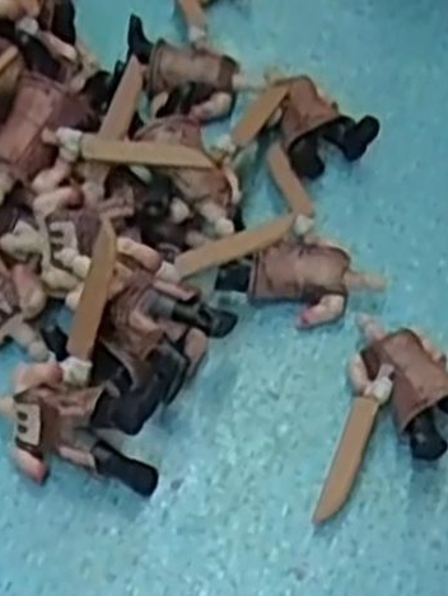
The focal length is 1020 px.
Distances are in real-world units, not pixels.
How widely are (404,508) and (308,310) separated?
82 millimetres

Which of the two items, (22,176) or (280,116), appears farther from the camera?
(280,116)

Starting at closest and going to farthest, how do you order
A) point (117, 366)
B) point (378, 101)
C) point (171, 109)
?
point (117, 366) < point (171, 109) < point (378, 101)

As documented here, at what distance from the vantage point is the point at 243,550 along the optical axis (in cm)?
32.1

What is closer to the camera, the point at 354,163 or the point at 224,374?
the point at 224,374

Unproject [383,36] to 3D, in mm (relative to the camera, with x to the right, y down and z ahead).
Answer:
(72, -118, 469)

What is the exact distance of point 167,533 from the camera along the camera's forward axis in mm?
326

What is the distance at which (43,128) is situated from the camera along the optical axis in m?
0.36

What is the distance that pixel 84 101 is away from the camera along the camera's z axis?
1.203ft

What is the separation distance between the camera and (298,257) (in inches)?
14.59

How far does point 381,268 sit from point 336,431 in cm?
7.3

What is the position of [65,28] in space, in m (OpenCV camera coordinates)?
(-0.060, -0.102, 0.406)

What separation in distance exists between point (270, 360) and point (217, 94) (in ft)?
0.41

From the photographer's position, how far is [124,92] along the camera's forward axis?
1.197 ft

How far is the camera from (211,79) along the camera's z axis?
42.7 cm

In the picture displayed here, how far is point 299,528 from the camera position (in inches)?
12.80

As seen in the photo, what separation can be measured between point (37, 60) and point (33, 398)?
0.12 metres

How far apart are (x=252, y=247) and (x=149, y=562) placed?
0.11 m

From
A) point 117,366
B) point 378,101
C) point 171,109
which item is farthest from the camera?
point 378,101

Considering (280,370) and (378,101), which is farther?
(378,101)

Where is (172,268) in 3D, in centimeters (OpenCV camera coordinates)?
(-1.8, -1.0, 35.5)

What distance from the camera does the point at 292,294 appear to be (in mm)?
372

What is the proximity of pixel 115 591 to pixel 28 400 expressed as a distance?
6.7cm
